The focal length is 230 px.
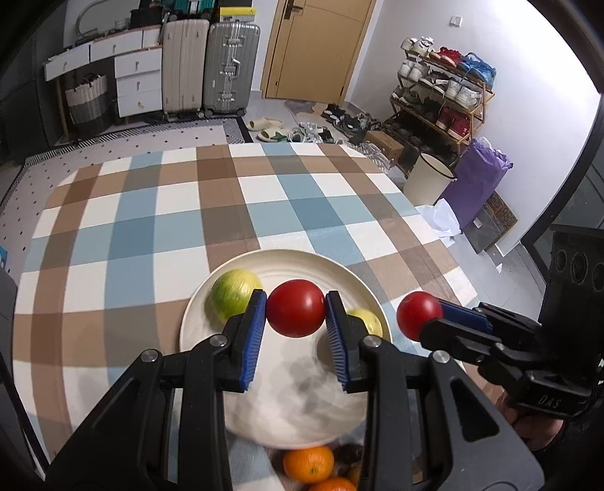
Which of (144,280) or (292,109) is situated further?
(292,109)

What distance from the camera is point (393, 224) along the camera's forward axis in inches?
14.44

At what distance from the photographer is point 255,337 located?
9.0cm

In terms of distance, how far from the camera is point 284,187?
0.365m

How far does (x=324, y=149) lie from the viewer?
1.603ft

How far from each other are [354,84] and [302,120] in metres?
1.001

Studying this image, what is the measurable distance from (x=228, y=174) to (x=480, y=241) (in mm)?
1490

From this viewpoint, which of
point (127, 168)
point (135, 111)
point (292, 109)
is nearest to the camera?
point (127, 168)

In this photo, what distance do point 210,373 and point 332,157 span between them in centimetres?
47.4

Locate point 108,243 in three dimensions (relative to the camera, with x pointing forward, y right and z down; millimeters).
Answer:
(225, -237, 9)

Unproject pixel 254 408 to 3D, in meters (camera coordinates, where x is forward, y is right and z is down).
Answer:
(0.157, -0.035, 0.147)

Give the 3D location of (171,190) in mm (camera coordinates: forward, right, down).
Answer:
(309, -186, -69)

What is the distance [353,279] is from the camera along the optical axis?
244mm

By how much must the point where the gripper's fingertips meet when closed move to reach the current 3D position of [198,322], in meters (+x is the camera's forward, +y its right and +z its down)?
(0.058, -0.088, 0.044)

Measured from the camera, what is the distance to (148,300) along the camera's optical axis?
7.88 inches

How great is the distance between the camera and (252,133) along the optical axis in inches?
54.61

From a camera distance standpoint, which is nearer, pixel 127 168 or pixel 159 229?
pixel 159 229

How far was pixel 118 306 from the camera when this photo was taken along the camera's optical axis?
18.4 centimetres

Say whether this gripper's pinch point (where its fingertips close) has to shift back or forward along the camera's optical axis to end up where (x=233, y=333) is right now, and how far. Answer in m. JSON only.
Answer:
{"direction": "back", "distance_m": 0.042}

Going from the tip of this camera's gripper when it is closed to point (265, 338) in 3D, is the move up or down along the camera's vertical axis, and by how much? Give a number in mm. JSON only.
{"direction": "down", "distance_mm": 61}

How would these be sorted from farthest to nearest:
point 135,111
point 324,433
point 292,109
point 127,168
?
point 292,109
point 135,111
point 127,168
point 324,433

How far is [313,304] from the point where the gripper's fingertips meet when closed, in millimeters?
21

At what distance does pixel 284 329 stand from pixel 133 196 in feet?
1.026

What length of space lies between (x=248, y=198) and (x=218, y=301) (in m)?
0.187

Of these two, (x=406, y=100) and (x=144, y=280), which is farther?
(x=406, y=100)

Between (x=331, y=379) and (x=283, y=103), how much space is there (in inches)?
88.80

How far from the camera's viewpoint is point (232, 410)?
0.146 meters
